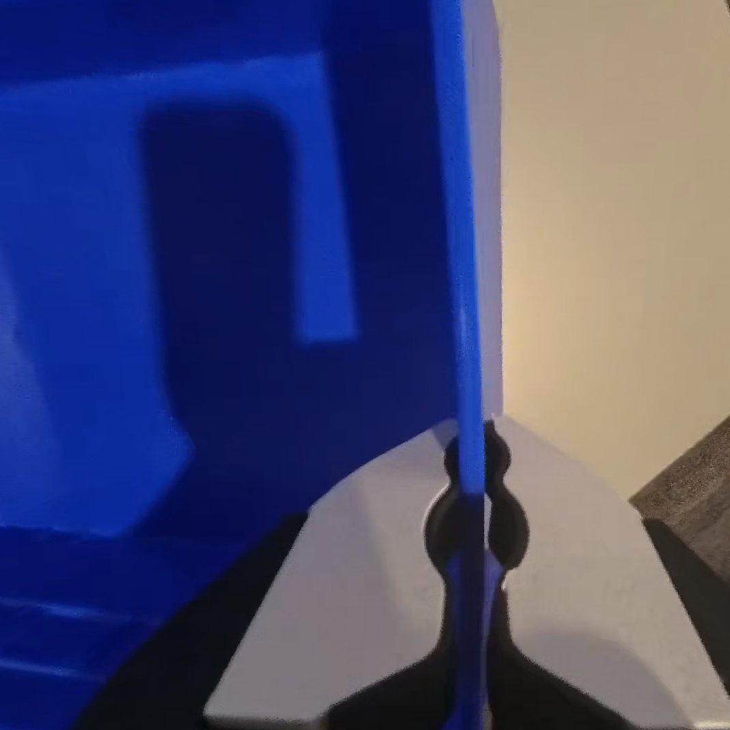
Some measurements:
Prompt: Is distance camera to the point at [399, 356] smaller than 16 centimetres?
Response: no

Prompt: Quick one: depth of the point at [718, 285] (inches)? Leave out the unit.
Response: 15.9

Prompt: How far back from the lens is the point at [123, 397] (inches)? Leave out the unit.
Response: 10.3

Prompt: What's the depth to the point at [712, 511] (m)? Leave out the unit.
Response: 1.248

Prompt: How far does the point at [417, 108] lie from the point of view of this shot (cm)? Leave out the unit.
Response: 19.1

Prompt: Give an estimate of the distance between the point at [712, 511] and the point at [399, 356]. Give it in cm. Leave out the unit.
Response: 142.2

